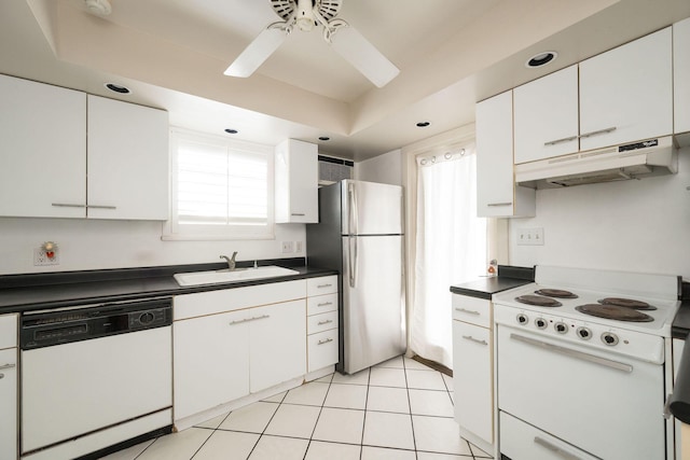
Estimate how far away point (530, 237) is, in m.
1.921
